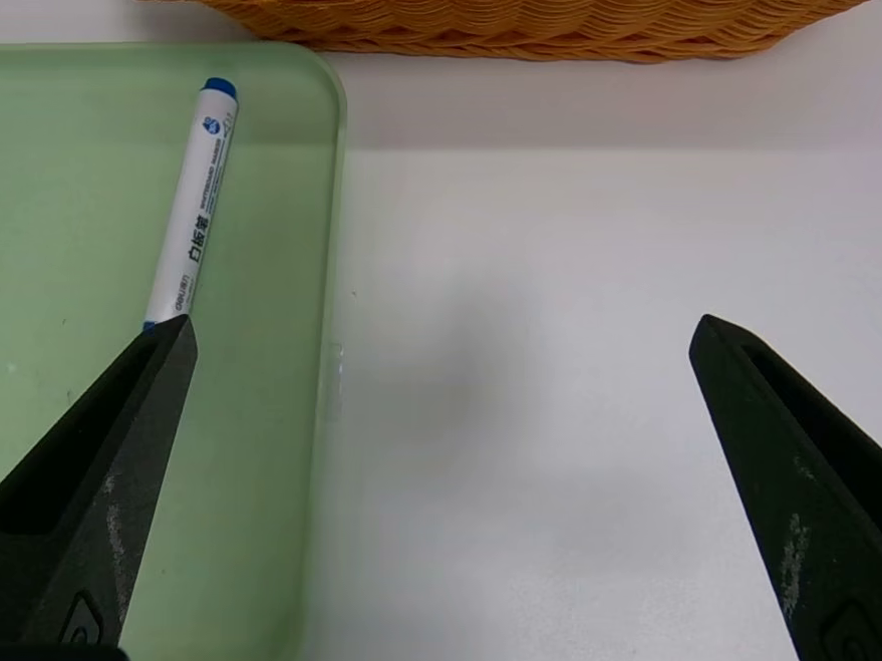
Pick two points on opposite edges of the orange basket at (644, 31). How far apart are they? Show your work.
Physical size ≈ 22.0 cm
Opposite edges: (251, 31), (795, 31)
Apparent size = 795 - 251 = 544 px
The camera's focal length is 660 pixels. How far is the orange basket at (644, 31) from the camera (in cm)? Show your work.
Distance from the camera = focal length · physical size / apparent size = 660 · 22.0 / 544 = 26.7 cm
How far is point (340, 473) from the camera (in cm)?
25.6
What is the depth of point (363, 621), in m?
0.243
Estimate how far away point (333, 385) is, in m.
0.265
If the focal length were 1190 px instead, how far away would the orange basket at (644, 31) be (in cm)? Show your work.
Distance from the camera = focal length · physical size / apparent size = 1190 · 22.0 / 544 = 48.1 cm
